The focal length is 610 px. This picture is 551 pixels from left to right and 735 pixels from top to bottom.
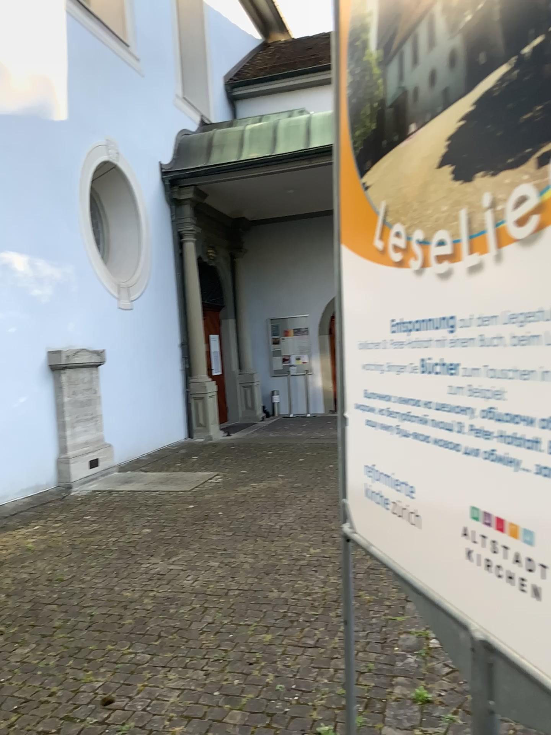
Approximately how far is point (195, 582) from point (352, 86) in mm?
3308

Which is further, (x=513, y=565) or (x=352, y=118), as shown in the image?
(x=352, y=118)

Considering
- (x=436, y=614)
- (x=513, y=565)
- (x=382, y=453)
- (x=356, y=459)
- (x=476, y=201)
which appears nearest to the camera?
(x=513, y=565)

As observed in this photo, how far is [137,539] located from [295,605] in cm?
193

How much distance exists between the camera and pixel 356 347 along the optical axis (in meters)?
1.05

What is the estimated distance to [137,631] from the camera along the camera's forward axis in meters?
3.08

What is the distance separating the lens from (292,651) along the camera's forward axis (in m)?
2.76

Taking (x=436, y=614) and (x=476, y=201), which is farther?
(x=436, y=614)

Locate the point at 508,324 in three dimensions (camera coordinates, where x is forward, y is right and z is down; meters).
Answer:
(0.72, 0.27, -0.04)

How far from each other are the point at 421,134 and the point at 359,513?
0.63 meters

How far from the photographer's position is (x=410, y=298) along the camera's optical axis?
0.89 metres

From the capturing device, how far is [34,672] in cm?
271

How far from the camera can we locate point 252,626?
3.06 metres

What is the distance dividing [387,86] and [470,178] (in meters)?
0.30

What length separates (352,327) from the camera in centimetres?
106

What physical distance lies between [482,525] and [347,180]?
635 millimetres

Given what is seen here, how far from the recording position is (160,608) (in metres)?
3.36

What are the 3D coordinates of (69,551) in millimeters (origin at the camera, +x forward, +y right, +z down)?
(4621, -1555, 1452)

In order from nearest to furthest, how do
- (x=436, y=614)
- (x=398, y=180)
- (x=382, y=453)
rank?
(x=436, y=614), (x=398, y=180), (x=382, y=453)

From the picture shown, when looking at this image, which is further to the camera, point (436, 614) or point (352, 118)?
point (352, 118)

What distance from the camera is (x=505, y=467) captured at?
723 millimetres

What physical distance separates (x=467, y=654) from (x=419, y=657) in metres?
2.11

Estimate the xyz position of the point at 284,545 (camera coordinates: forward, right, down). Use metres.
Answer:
(4.39, 0.07, 1.34)
